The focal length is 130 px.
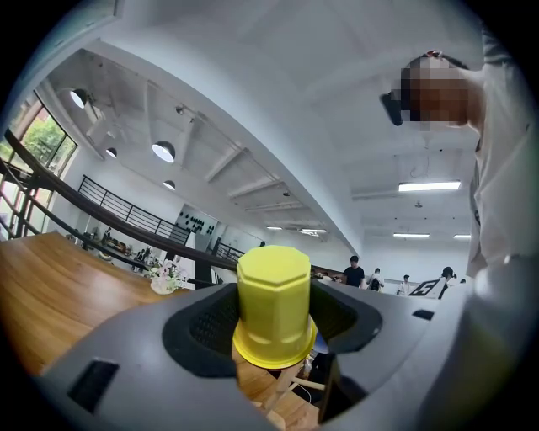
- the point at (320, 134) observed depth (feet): 7.1
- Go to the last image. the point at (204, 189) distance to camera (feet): 19.9
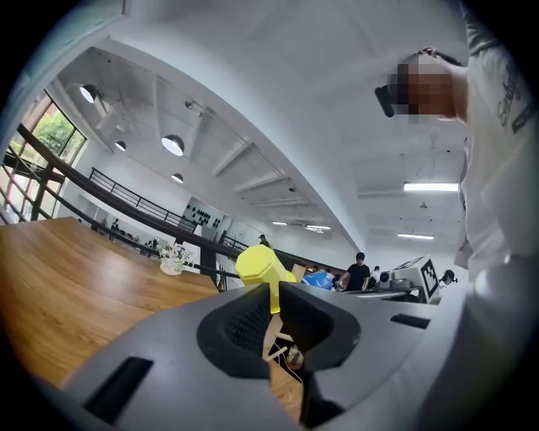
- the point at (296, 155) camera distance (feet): 5.2
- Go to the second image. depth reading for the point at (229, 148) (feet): 13.0
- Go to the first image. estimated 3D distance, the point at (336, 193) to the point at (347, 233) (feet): 4.1
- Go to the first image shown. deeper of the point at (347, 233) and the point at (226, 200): point at (226, 200)
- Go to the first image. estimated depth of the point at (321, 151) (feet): 7.3
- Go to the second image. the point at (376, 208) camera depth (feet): 11.3
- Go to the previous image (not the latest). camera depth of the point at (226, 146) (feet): 11.5
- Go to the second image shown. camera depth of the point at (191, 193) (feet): 19.1
